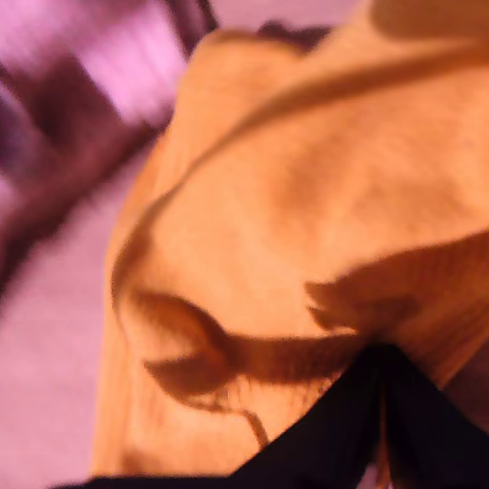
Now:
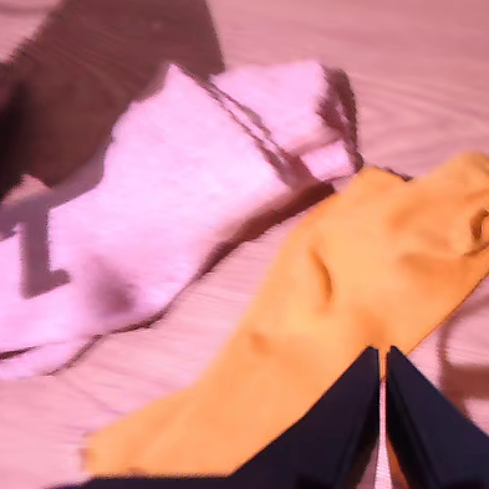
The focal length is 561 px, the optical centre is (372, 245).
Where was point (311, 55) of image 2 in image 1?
out of view
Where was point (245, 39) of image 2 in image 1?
out of view
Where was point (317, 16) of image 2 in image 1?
out of view
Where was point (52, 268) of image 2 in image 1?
out of view
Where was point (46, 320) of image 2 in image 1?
out of view
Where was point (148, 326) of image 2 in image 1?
out of view
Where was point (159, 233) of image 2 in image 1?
out of view
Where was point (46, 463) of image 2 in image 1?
out of view
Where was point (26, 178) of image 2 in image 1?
out of view
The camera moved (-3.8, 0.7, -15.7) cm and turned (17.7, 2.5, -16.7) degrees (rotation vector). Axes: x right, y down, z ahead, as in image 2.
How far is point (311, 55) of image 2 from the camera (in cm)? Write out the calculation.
In image 1: out of view, so can't triangulate
Depth ≈ 32.4 cm
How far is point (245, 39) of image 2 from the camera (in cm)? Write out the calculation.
In image 1: out of view, so can't triangulate
Depth ≈ 33.3 cm
